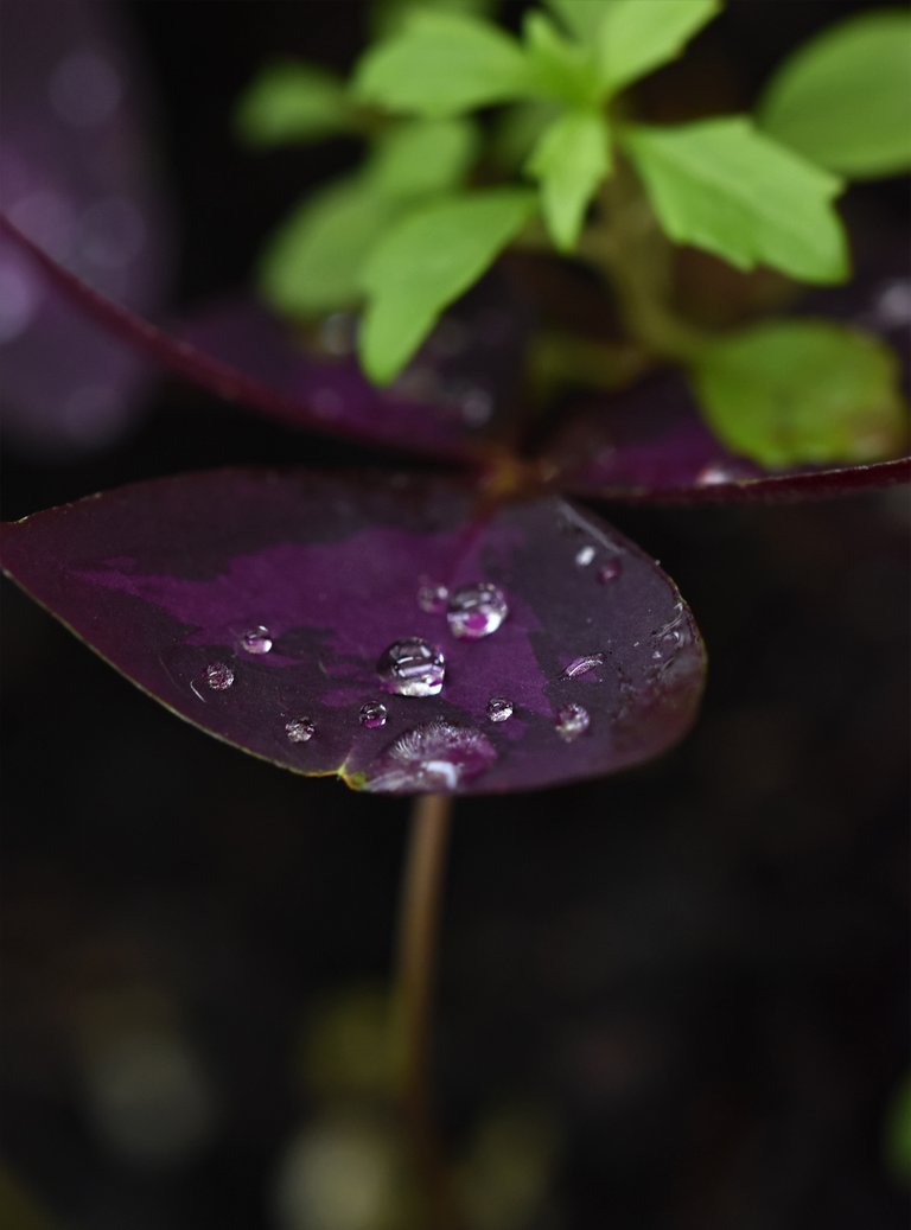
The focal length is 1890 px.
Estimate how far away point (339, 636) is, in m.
0.104
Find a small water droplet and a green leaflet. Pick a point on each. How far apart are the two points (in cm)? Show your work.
Small water droplet: at (433, 758), depth ≈ 9.5 cm
Green leaflet: at (741, 196), depth ≈ 11.1 cm
Difference in the image plane ≈ 3.6 cm
Depth difference = 11.1 − 9.5 = 1.6 cm
Total distance = √(difference in the image plane² + depth difference²) = √(3.6² + 1.6²) = 3.9 cm
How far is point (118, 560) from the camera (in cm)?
10.1
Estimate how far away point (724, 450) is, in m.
0.123
